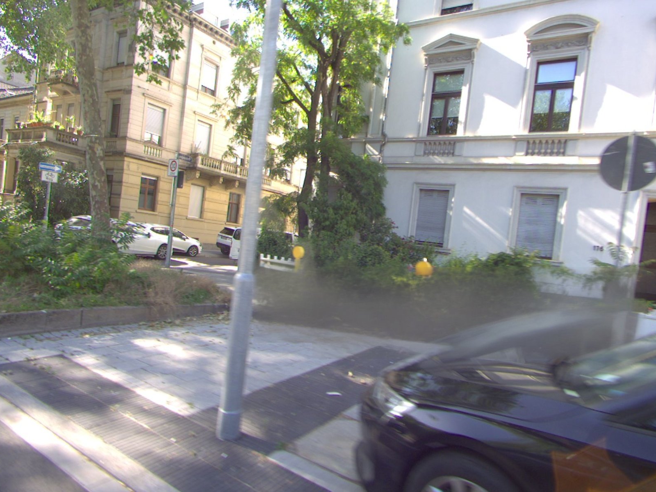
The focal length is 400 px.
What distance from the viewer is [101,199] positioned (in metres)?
10.3

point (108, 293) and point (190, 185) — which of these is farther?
point (190, 185)

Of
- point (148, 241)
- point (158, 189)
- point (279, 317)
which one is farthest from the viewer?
point (158, 189)

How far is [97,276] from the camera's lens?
6244mm

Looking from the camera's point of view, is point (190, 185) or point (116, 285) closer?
point (116, 285)

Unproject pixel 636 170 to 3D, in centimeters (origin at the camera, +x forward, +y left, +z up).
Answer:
(427, -339, 80)

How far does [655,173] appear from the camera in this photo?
4.21m

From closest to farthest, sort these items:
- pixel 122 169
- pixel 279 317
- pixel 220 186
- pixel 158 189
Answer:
pixel 279 317 → pixel 122 169 → pixel 158 189 → pixel 220 186

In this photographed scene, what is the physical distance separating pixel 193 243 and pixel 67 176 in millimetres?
6981

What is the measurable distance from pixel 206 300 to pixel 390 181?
8452 millimetres

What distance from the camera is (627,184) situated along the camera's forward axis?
4310 millimetres

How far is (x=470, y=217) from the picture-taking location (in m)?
12.4

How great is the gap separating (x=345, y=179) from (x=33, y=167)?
16904 mm

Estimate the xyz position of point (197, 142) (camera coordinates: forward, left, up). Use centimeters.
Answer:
(2661, 829, 633)

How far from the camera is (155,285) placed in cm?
685

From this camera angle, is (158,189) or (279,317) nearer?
(279,317)

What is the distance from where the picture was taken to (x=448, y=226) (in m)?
12.8

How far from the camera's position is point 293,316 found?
277 inches

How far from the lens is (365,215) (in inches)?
503

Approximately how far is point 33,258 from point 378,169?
9.38 meters

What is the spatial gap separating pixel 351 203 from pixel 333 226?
0.96 m

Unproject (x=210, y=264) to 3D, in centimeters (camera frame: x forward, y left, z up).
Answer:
(1941, 550, -85)

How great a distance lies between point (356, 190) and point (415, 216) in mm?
2214
